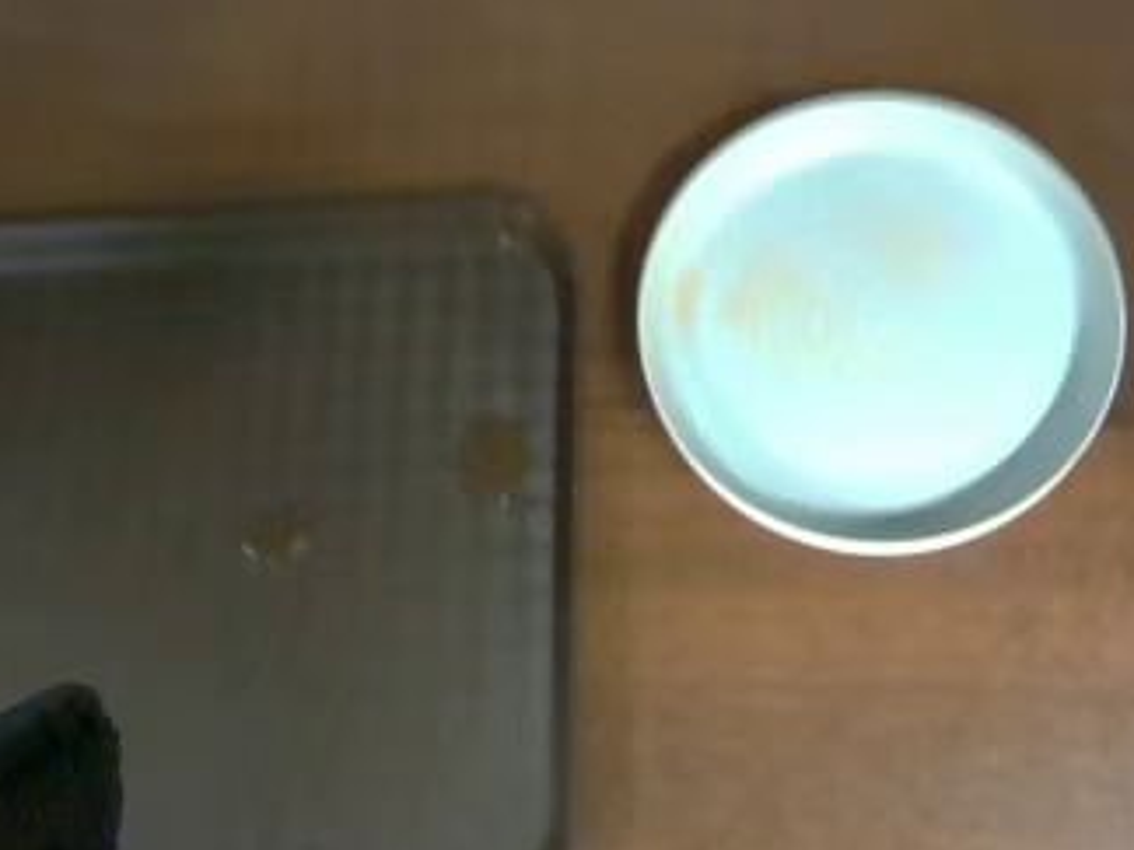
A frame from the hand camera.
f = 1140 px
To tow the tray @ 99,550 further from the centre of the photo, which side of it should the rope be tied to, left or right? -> Left.
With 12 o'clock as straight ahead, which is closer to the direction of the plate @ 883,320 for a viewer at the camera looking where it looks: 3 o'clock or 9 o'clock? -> 3 o'clock.
